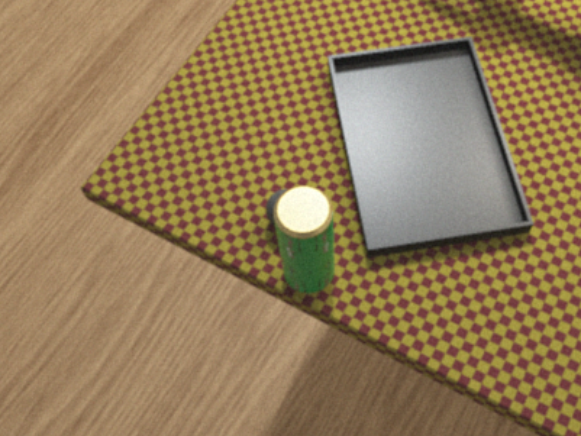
Is it the tray seen at (425,148) or the can seen at (306,238) that's farther from the camera?
the tray
Next, the distance between the can seen at (306,238) and the tray seen at (425,148). (Unit: centimeters)
25 centimetres
Would you say the spot at pixel (433,245) or the spot at pixel (323,26) is farther from the camera?
the spot at pixel (323,26)
Does the camera see the spot at pixel (387,220) from a shorter distance than the spot at pixel (73,228)? True or false?
true
please estimate depth for the spot at pixel (365,228)
(Unit: centimeters)
78 centimetres
What's the camera depth reading for the spot at pixel (270,210)? (Unit: centimeters)
78 centimetres
